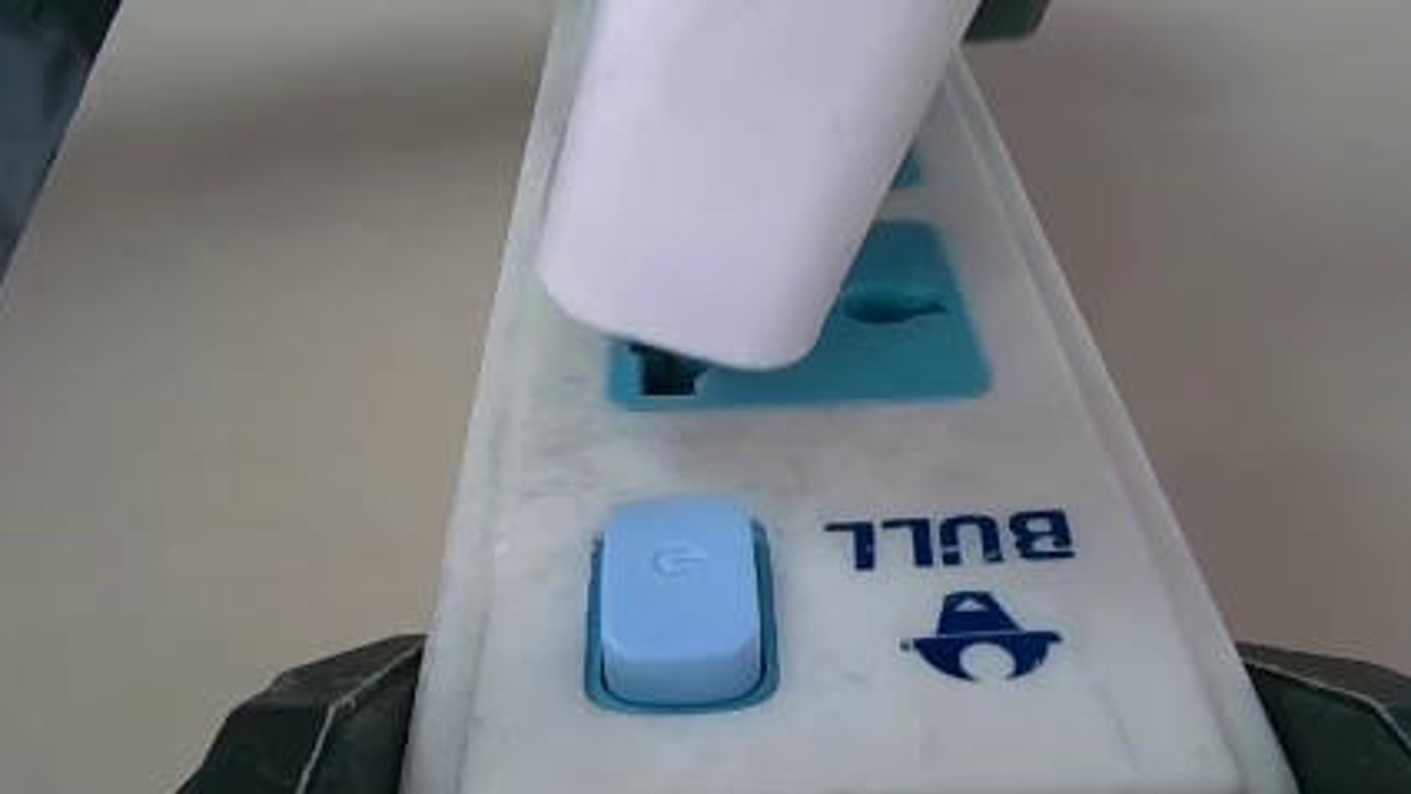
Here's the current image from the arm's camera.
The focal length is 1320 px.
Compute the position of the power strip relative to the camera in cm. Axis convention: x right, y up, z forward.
[0.4, -1.4, 8.0]
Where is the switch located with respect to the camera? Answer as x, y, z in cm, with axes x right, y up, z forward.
[-0.3, -0.3, 8.8]
